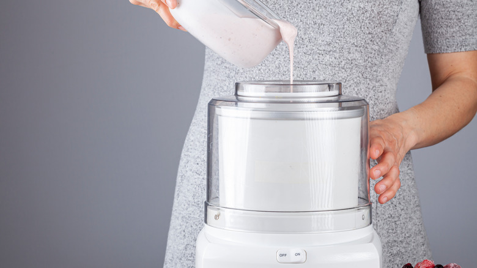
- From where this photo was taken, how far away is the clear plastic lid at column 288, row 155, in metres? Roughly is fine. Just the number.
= 1.08
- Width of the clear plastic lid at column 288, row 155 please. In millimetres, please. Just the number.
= 198
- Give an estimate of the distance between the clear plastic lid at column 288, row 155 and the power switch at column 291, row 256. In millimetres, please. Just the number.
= 121
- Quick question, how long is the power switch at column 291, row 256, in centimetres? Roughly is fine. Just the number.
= 4
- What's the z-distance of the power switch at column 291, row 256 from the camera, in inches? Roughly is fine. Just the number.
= 42
